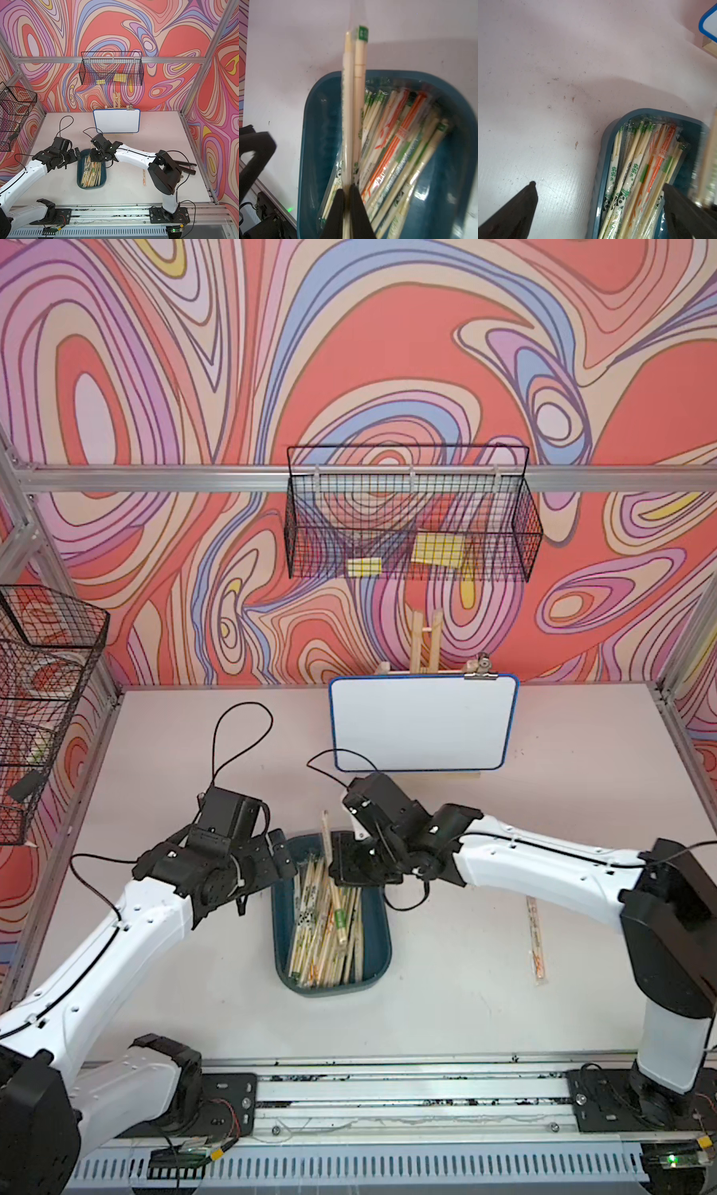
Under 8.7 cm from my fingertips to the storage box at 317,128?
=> no
